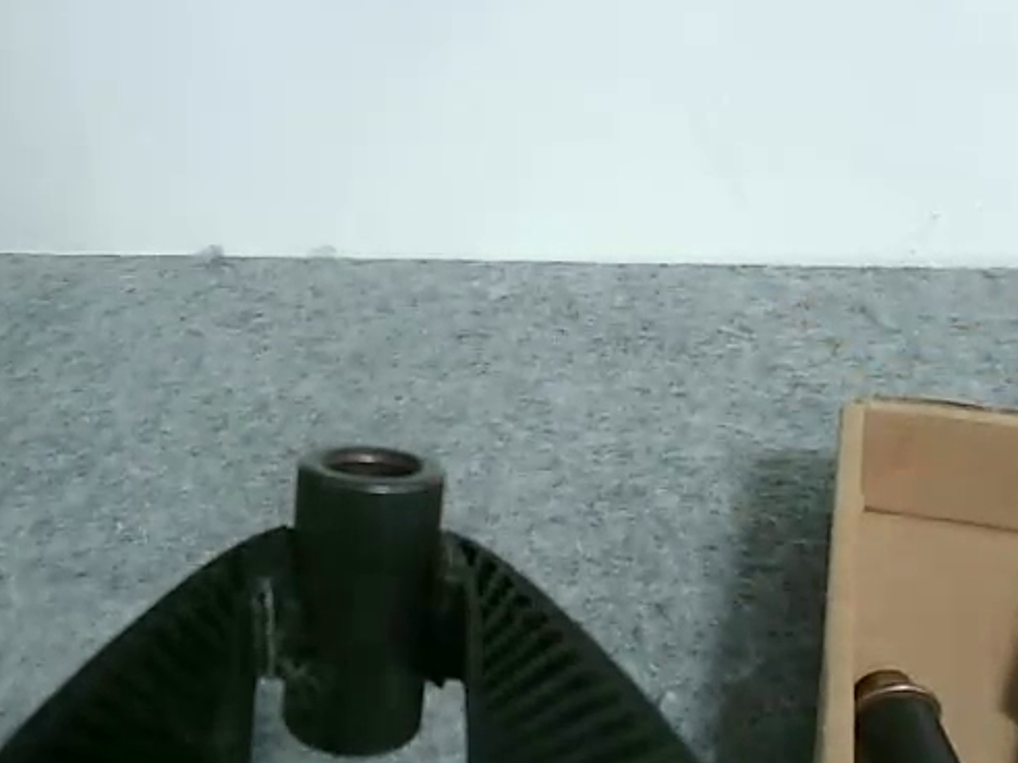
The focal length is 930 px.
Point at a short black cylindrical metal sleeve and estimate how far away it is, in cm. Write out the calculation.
Position in the image: (370, 500)
Opposite edges: (350, 754), (373, 448)
Size in the image = √((373 - 350)² + (754 - 448)²) = 307 px
True size ≈ 4.1 cm
Depth = focal length × true size / size in the image = 930 × 4.1 / 307 = 12.4 cm
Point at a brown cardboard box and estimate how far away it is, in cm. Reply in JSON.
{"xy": [940, 523], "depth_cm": 27.9}
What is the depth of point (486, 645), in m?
0.107
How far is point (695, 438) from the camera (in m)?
0.330
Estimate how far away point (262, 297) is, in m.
0.452
